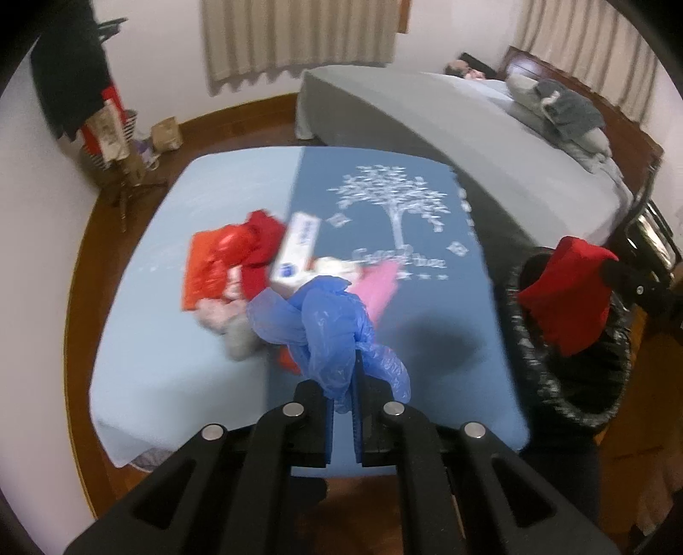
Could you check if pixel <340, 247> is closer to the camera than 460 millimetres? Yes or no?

Yes.

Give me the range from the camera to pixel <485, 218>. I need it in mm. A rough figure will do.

637 millimetres.

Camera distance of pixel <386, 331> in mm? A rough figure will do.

301 millimetres.

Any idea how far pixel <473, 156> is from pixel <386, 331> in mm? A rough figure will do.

681 millimetres.

